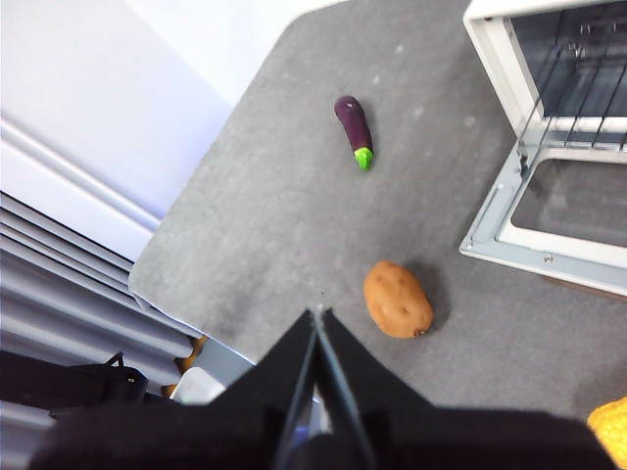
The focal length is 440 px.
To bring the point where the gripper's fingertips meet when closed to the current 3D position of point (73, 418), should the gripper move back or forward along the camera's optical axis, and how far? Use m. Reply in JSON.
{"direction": "back", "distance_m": 0.078}

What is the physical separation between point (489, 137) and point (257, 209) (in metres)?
0.405

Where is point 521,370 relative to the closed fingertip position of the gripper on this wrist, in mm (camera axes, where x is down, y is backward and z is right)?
(99, -272, 183)

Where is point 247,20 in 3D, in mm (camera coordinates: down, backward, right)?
(-562, -1166, -195)

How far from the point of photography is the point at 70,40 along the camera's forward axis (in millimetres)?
1175

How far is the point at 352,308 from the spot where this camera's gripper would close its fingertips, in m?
0.429

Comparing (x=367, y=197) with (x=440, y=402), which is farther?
(x=367, y=197)

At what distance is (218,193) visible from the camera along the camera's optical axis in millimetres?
893

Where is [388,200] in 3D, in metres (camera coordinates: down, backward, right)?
(-0.046, -0.612, 0.093)

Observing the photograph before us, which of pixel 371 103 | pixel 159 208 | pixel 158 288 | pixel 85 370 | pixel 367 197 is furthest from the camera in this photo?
pixel 159 208

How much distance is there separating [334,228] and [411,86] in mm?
264

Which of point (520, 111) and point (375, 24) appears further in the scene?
point (375, 24)

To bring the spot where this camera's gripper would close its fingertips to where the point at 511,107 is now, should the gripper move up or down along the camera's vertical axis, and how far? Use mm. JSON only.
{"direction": "up", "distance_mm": 159}

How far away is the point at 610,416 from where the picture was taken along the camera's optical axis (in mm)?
316

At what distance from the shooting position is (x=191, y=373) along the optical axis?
67.7cm

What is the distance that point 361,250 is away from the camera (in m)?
0.596

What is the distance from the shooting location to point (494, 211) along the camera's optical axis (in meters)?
0.457

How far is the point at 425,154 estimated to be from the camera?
613mm

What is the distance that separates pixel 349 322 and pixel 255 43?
95.1cm

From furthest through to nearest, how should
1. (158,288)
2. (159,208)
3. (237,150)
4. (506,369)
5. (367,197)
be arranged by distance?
(159,208)
(237,150)
(158,288)
(367,197)
(506,369)

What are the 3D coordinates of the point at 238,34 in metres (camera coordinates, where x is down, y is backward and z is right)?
(-0.546, -1.216, -0.228)

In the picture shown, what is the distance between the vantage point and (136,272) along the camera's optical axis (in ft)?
3.048

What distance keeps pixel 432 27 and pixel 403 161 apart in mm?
279

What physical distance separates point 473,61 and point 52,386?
2.240ft

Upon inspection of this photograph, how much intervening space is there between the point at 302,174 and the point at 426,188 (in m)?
0.250

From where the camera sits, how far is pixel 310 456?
0.256 ft

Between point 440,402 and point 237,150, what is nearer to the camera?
point 440,402
